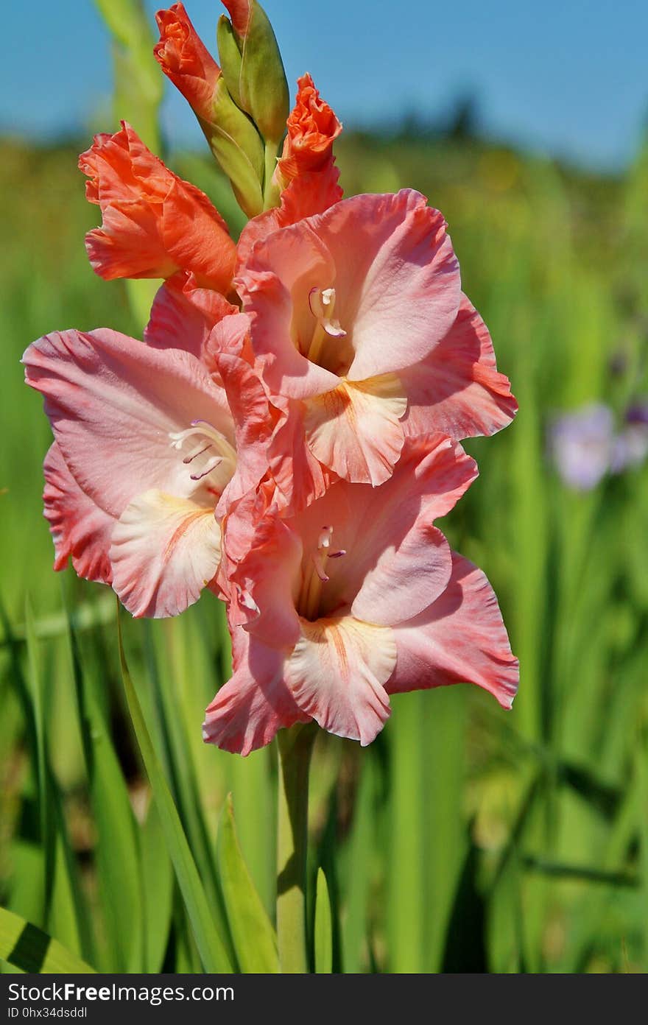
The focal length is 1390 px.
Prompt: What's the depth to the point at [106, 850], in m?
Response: 0.486 m

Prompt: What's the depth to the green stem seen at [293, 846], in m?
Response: 0.420 m

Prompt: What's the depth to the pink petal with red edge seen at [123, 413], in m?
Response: 0.404 m

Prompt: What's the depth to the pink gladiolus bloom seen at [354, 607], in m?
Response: 0.404 m

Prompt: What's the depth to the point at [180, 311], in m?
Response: 0.395 m

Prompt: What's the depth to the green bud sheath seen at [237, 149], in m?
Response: 0.404 m

